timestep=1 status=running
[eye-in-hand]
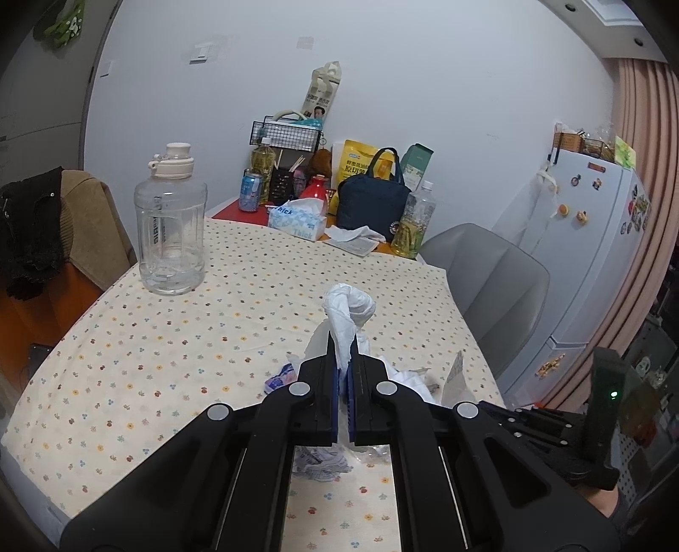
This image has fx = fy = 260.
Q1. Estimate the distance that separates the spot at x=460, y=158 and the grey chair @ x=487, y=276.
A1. 59.5 cm

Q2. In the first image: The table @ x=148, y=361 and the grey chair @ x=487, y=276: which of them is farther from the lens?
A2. The grey chair

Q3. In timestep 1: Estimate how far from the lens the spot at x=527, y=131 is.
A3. 91.6 cm

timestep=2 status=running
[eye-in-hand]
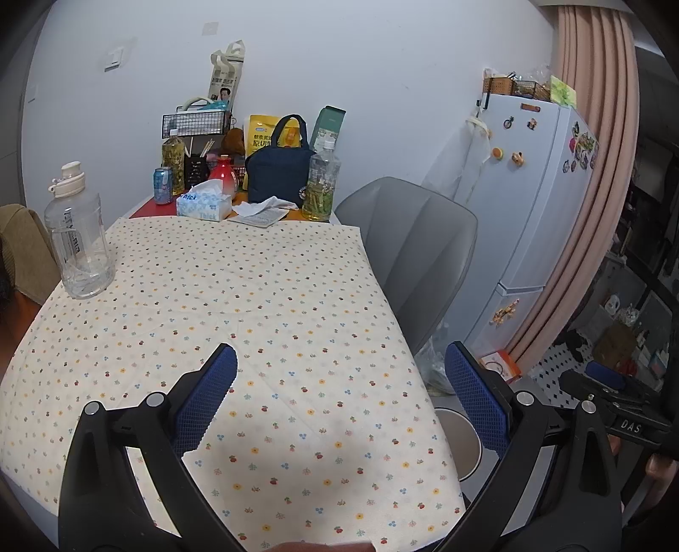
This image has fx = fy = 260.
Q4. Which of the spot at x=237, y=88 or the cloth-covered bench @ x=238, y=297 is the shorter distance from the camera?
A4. The cloth-covered bench @ x=238, y=297

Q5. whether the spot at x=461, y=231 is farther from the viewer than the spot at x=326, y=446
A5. Yes

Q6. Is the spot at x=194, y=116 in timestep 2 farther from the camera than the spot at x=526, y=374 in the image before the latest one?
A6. No

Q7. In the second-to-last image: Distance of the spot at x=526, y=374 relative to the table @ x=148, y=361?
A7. 140.7 cm

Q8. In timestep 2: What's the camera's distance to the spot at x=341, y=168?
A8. 110.0 cm

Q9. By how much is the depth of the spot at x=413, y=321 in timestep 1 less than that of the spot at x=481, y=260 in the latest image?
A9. 64.1 cm

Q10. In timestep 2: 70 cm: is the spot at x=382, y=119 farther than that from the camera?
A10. Yes

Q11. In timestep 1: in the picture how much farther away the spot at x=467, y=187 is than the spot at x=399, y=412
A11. 101.0 cm

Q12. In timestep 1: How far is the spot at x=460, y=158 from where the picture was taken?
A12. 101.3 cm

